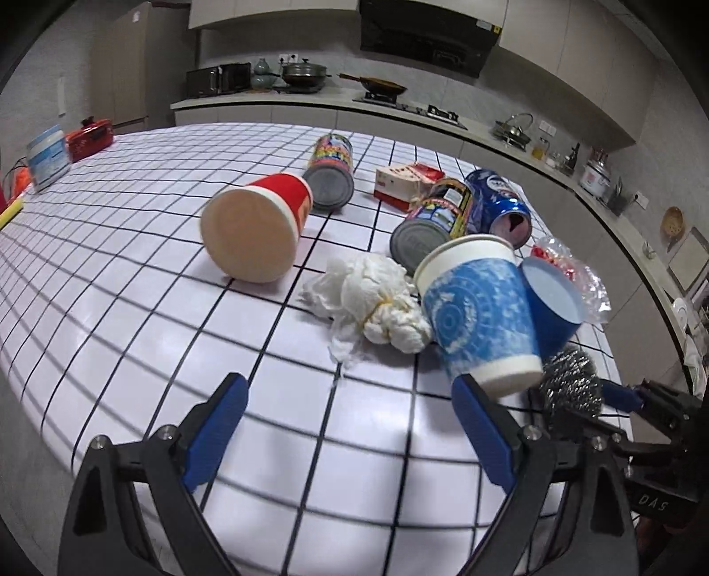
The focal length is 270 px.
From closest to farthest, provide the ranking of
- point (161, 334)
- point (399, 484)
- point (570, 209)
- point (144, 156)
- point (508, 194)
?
point (399, 484), point (161, 334), point (508, 194), point (144, 156), point (570, 209)

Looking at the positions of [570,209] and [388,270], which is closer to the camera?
[388,270]

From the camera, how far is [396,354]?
16.6 cm

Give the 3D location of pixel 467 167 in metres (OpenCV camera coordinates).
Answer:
(0.255, -0.284, 0.480)

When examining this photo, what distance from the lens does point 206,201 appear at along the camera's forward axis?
0.849ft

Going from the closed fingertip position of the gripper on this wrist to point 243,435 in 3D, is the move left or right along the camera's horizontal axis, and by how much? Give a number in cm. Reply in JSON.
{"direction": "left", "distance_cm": 5.2}

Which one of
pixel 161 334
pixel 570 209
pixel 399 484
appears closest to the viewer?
pixel 399 484

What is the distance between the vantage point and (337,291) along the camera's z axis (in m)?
0.158

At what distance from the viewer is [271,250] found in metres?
0.169

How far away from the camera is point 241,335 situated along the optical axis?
0.523ft

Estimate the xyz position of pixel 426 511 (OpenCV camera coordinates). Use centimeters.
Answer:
(4.0, 10.5, 10.3)

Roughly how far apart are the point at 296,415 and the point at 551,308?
0.170 m

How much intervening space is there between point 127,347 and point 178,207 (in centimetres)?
18.1

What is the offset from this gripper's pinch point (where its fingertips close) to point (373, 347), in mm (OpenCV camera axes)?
(17, -7, 36)

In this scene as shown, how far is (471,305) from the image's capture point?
13.2 centimetres

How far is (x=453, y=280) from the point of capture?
5.69 inches

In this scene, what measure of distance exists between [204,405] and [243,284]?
0.117m

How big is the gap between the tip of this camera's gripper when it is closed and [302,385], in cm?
3.0

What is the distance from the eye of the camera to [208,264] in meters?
0.195

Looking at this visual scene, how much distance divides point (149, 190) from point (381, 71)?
6.678 ft

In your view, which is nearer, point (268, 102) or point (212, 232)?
point (212, 232)

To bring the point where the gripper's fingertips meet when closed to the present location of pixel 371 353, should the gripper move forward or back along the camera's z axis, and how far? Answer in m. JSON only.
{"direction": "forward", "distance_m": 0.033}

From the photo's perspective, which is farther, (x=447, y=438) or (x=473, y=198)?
(x=473, y=198)

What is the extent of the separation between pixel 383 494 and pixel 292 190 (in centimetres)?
19.9

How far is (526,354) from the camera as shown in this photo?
0.111 meters

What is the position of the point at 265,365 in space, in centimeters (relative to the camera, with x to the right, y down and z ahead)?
(-4.6, 3.6, 14.9)

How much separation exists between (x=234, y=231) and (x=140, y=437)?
0.463 feet
